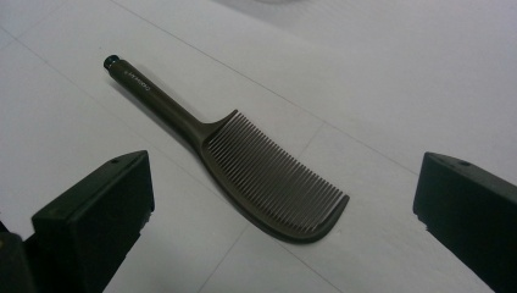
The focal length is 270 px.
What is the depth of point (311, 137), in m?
0.200
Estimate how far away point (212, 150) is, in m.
0.193
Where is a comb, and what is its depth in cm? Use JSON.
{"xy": [293, 204], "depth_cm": 18.0}
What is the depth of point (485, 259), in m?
0.068
